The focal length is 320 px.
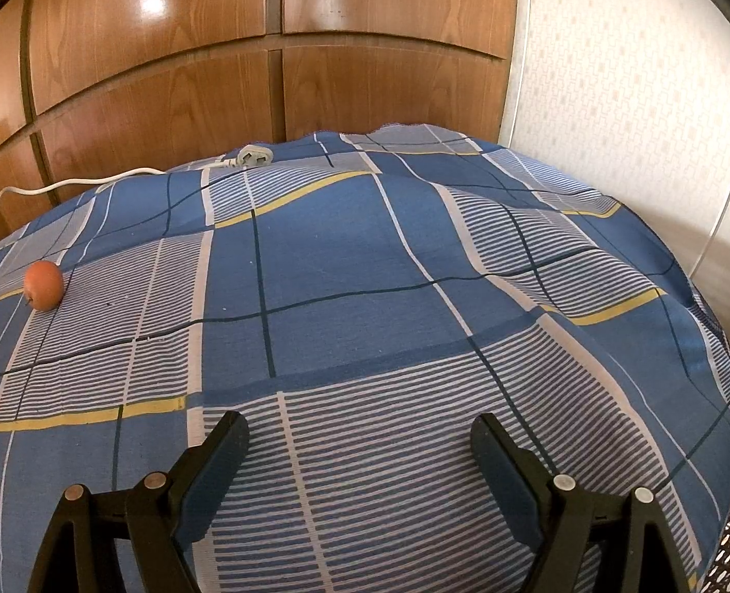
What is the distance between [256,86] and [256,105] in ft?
0.089

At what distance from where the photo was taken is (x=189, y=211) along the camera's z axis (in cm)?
22.8

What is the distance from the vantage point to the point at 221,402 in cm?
11.2

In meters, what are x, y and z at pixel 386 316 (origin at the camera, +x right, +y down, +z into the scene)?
(0.011, 0.010, 0.153)

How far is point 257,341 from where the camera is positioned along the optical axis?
0.452ft

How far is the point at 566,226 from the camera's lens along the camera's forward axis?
0.247m

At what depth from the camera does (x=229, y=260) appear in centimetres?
18.4

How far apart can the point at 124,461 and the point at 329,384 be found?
9.4 centimetres

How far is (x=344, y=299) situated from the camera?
0.530ft

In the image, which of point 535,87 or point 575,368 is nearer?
point 575,368

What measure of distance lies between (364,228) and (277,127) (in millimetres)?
290

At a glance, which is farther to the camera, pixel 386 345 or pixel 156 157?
pixel 156 157

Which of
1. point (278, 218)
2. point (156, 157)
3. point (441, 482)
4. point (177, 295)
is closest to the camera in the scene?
point (441, 482)

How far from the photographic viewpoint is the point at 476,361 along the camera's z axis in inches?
5.28

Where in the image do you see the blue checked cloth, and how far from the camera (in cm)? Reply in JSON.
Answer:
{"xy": [366, 276], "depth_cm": 17.6}

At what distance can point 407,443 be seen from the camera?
0.105m

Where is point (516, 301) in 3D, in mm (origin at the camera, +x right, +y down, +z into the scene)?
(82, 1, 159)

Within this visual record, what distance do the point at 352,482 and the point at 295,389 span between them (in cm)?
4.4
